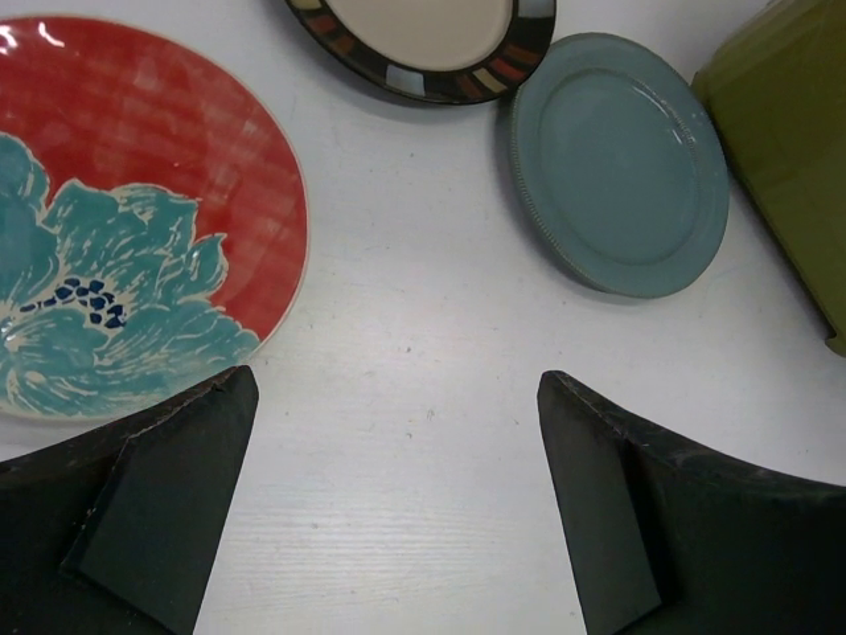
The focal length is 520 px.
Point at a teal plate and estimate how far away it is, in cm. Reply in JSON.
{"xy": [621, 172], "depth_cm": 42.1}
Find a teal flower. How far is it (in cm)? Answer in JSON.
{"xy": [110, 324], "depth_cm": 27.3}
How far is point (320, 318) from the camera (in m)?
0.326
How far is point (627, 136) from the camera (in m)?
0.428
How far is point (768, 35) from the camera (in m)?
0.395
